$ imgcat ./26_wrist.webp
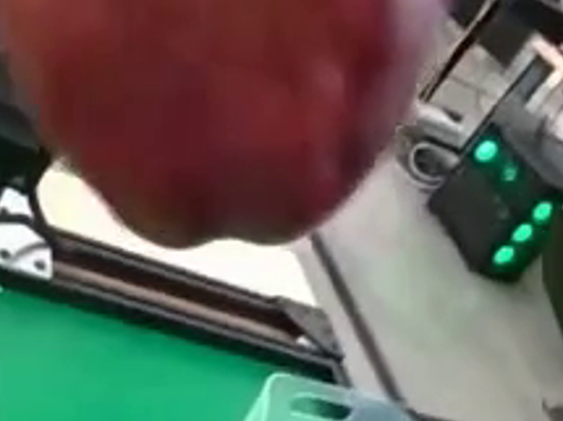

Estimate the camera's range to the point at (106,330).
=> 72.2 centimetres
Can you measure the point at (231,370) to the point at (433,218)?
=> 326.1 centimetres
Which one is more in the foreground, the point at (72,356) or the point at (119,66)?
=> The point at (119,66)
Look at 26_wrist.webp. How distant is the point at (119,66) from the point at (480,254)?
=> 372.3 centimetres
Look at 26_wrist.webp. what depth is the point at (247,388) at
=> 77.1 centimetres
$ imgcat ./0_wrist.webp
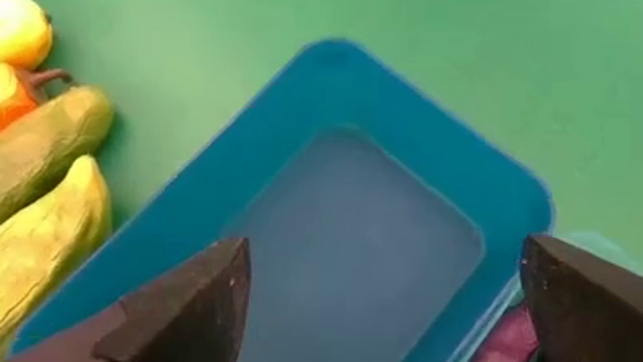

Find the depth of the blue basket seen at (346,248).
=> 26.9 centimetres
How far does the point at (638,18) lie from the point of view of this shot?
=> 30.9 centimetres
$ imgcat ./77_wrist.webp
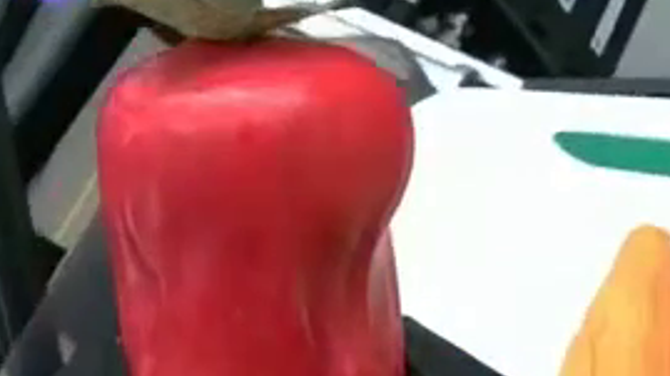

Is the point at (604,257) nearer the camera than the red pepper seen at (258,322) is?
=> No
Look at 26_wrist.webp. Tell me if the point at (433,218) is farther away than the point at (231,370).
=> Yes
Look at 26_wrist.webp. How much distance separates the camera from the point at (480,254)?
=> 371.6 centimetres
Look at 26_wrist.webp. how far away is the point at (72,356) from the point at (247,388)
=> 17.1 centimetres
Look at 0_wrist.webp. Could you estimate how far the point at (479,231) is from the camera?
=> 26.7 centimetres
